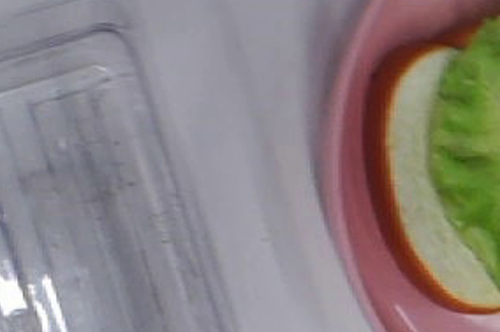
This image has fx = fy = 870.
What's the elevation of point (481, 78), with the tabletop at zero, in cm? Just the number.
3.1
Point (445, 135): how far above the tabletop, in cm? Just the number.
2.9
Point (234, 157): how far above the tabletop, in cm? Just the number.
0.0
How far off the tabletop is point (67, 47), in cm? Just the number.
0.0
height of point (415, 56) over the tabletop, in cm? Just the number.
2.1
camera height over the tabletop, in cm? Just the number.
30.8
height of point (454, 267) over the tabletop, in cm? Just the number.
2.4
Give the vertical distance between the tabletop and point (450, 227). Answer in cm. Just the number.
2.5
